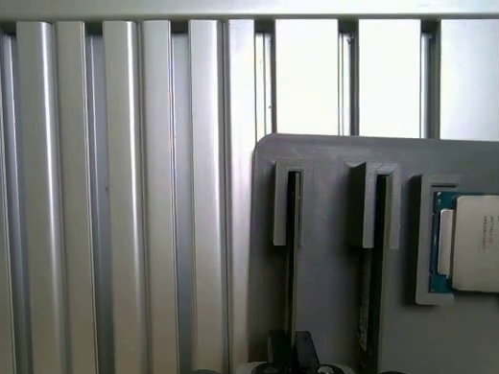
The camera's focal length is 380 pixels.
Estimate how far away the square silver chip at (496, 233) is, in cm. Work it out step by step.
True span ≈ 4.1 cm
Edges: (493, 291), (498, 195)
Span in pixels = √((498 − 493)² + (291 − 195)²) = 96 px
Depth = focal length × true span ÷ span in pixels = 380 × 4.1 ÷ 96 = 16.2 cm
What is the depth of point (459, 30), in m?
0.177
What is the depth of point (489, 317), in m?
0.176
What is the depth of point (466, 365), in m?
0.177
